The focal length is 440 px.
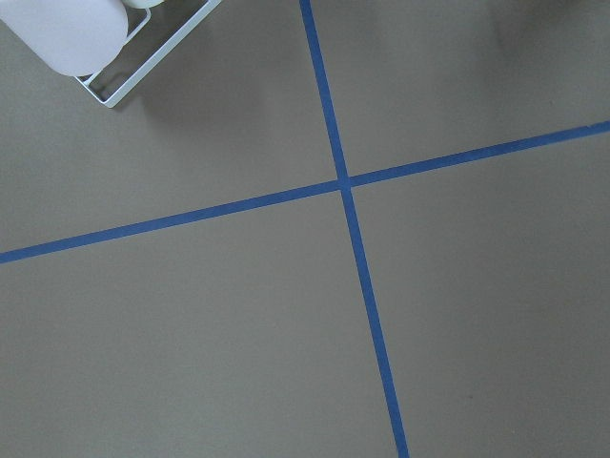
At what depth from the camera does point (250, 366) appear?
0.425 m

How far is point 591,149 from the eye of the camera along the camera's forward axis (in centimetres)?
41.6

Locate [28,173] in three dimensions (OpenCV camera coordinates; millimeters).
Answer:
(-274, -57, 437)

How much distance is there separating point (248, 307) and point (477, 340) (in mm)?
220

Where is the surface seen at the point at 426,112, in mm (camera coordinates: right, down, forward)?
(116, -114, 423)

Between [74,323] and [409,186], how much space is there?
1.152 ft

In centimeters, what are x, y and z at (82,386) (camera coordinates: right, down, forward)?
(-21.7, 15.2, 43.1)

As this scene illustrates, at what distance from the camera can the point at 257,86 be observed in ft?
1.410

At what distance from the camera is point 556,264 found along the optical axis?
1.363 ft

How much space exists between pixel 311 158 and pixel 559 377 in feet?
1.021

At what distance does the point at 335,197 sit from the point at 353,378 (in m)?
0.174

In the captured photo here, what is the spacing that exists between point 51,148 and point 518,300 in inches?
18.71

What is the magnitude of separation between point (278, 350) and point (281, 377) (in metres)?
0.026

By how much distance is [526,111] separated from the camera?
1.377 feet

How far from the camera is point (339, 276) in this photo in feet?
1.389

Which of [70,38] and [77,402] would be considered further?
[77,402]

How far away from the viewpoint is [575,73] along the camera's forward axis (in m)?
0.419

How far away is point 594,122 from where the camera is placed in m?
0.417

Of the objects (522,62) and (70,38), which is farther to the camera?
(522,62)

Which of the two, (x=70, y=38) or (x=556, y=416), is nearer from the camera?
(x=70, y=38)

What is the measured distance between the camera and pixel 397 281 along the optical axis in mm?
421
